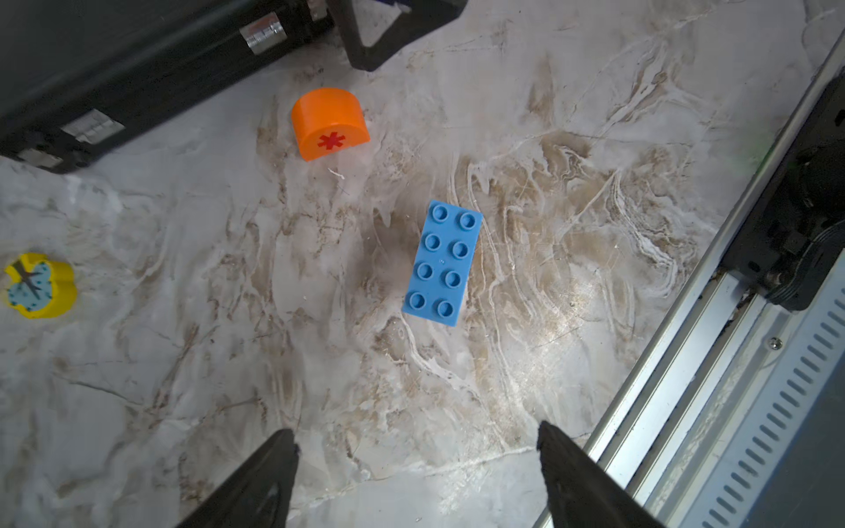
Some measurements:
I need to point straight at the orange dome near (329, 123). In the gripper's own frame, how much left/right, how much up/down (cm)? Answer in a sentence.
The sideways and vertical offset from the gripper's axis to the orange dome near (329, 123) is 7.1 centimetres to the left and 8.1 centimetres up.
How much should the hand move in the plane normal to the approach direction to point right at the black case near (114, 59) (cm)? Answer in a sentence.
The sideways and vertical offset from the gripper's axis to the black case near (114, 59) is 22.7 centimetres to the left and 12.2 centimetres up.
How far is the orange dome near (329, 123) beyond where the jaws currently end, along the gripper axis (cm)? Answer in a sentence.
To be level with the orange dome near (329, 123), the gripper must still advance 20.5 centimetres.
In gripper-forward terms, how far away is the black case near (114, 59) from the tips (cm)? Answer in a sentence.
In the pointing direction, the distance still to close between the jaws and the black case near (114, 59) is 20.5 centimetres.
